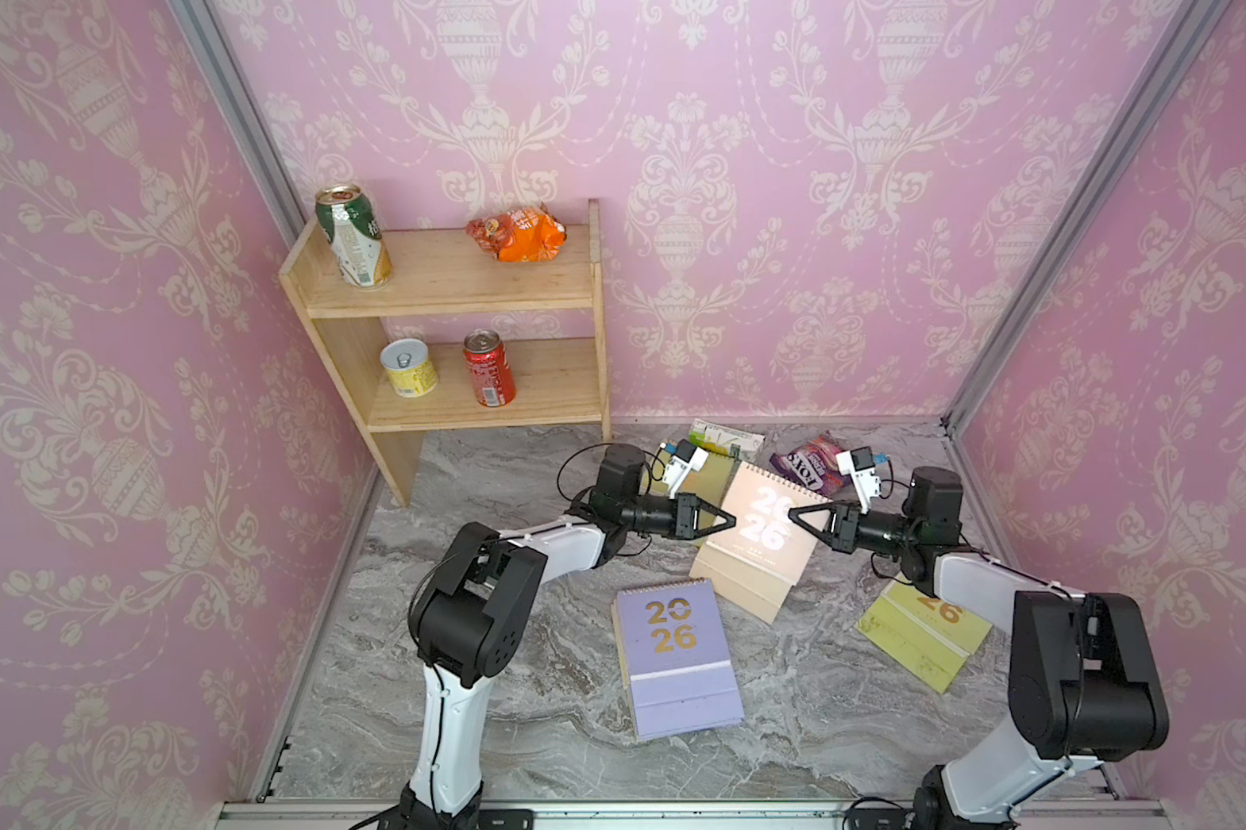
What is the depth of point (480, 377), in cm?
89.5
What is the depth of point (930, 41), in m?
0.746
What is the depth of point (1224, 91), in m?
0.696
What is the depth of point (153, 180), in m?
0.674
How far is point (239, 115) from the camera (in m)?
0.786
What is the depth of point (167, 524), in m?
0.700
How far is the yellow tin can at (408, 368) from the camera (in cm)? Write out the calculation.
Physical span ≈ 10.4 cm
Opposite edges: (401, 338), (415, 399)
Span in the image = √((415 - 401)² + (399 - 338)²) = 63 px
Focal length ≈ 590 px
Depth = focal length × physical span / span in the image = 590 × 10.4 / 63 = 97.4 cm
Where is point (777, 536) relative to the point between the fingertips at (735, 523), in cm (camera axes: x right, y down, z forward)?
6.1, 2.0, -0.3
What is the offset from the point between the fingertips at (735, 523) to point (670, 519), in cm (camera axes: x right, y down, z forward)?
-9.9, -0.9, -4.0
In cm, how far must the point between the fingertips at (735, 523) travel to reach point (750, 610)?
14.6
